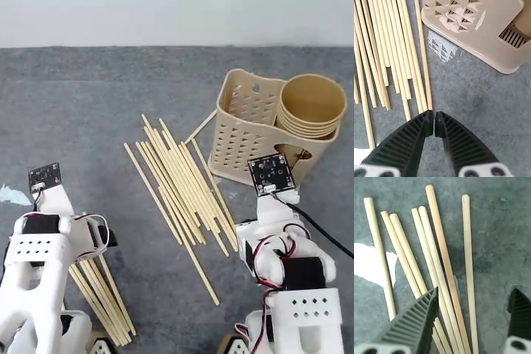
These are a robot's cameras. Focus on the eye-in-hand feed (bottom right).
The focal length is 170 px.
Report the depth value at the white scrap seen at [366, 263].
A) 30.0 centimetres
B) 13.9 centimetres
B)
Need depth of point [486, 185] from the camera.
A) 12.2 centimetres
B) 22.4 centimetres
A)
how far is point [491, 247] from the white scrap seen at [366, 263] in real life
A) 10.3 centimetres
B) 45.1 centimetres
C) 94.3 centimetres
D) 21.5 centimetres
A)
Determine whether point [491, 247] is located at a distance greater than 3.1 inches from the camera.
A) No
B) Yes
B)
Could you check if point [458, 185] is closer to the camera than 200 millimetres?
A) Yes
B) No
A)
